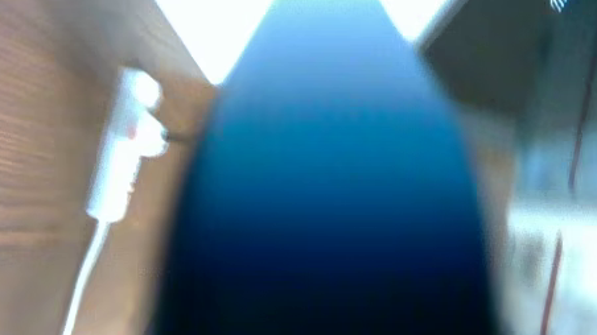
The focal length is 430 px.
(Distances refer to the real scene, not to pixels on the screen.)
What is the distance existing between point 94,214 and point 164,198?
0.350 m

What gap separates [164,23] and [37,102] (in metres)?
0.312

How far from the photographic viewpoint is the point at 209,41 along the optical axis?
29.90 inches

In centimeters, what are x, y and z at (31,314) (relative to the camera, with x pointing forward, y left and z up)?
(50.6, 31.2, -17.2)

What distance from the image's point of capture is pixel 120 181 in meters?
0.602

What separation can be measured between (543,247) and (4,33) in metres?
3.028

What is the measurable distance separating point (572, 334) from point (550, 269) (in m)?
0.457

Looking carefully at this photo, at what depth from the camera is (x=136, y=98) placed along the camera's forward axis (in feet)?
1.893

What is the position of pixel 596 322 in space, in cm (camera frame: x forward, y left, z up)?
(248.3, -177.9, -92.8)

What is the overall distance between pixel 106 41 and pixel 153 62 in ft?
0.526

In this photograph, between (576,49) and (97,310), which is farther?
(576,49)

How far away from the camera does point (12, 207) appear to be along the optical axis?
42.2 centimetres

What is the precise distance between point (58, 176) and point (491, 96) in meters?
0.995

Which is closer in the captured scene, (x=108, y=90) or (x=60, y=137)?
(x=60, y=137)

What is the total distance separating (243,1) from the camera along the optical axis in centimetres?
57.6

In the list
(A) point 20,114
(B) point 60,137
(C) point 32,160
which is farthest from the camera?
(B) point 60,137

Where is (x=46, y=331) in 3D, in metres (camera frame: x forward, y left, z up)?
(0.558, 0.324, -0.212)

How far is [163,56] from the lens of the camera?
0.711 m

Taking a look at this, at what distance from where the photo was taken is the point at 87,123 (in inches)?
20.75

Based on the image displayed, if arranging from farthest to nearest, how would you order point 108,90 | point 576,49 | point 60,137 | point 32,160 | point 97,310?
1. point 576,49
2. point 97,310
3. point 108,90
4. point 60,137
5. point 32,160

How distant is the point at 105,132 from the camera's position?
1.889ft

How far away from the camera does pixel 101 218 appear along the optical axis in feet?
2.022

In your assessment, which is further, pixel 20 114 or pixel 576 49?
pixel 576 49
